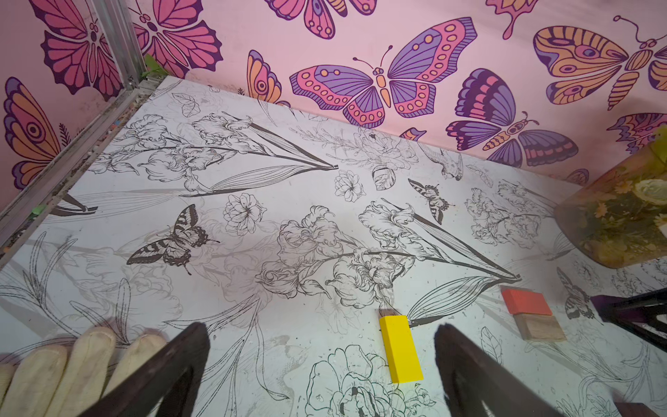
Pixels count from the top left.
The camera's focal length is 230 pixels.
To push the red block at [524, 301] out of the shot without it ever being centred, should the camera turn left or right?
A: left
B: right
A
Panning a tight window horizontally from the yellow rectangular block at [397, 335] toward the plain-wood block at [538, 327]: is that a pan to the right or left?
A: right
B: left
A
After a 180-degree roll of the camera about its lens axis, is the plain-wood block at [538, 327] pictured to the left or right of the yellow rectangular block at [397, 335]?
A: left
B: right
A
